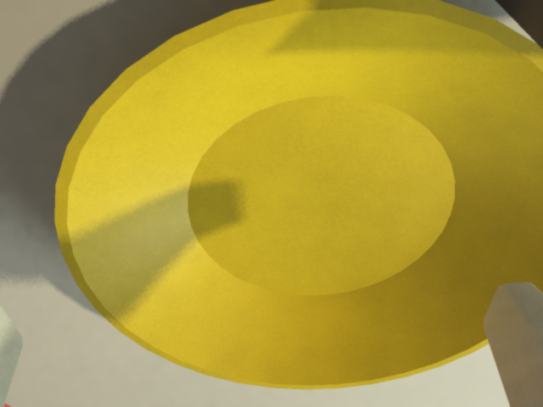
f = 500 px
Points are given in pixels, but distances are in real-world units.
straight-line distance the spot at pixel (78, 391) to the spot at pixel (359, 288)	14.1 centimeters.
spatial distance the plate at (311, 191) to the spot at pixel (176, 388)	13.2 centimeters.
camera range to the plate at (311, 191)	14.4 centimeters.
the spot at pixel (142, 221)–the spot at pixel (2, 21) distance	6.0 centimeters.
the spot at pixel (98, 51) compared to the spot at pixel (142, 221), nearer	The spot at pixel (98, 51).
